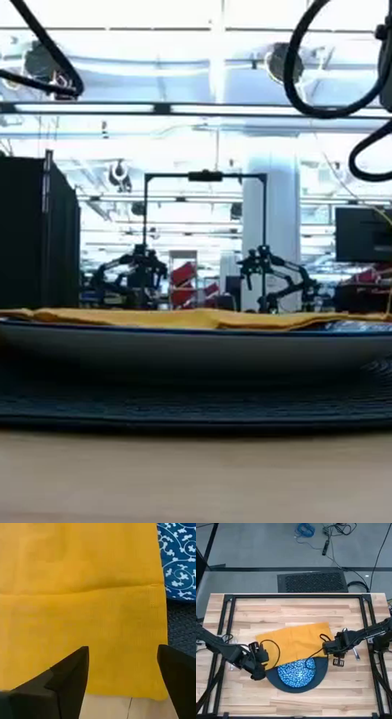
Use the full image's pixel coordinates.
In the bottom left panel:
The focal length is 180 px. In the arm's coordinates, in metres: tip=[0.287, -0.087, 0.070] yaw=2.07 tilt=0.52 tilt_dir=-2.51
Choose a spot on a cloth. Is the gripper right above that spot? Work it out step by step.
Cloth: at (68, 605)
Going straight down, the gripper lands at: (124, 652)
Gap right in the image ≈ -0.059 m
Gap up in the image ≈ 0.052 m
Image right, in the arm's axes = (cos(yaw), sin(yaw)) = (cos(2.07), sin(2.07)) = (-0.479, 0.878)
Image up, in the arm's axes = (-sin(yaw), cos(yaw)) = (-0.878, -0.479)
Move = gap right · image right + gap up · image up = -0.059 · (-0.479, 0.878) + 0.052 · (-0.878, -0.479) = (-0.017, -0.077) m
Goal = tip + move = (0.287, -0.087) + (-0.017, -0.077) = (0.270, -0.164) m
Distance to move = √((-0.017)² + (-0.077)²) = 0.079 m
Lined up (within 0.02 m)? 0.079 ≥ 0.02, so no
